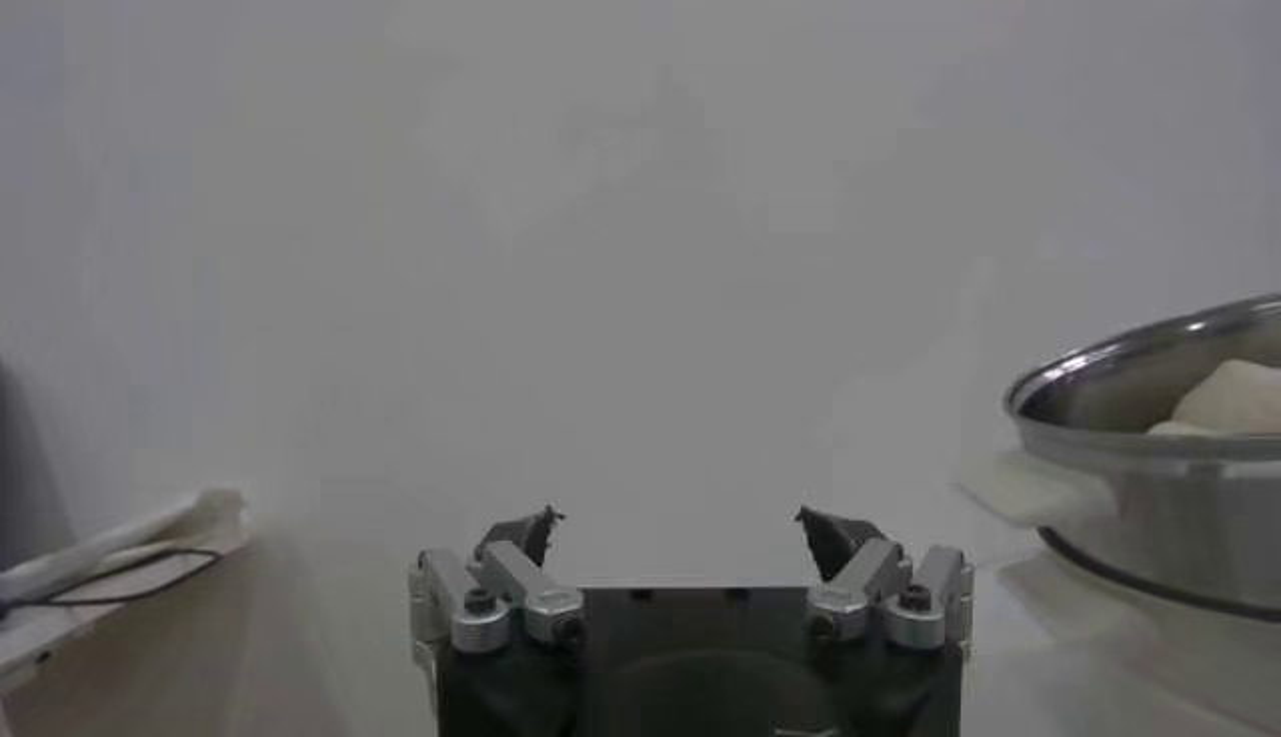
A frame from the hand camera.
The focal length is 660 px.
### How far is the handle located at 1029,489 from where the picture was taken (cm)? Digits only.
32.2

